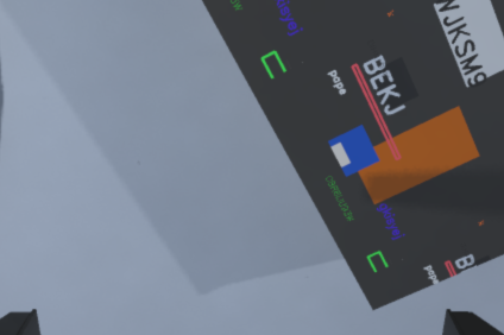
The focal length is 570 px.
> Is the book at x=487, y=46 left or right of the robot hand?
right
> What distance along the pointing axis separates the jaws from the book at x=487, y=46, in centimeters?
6.7
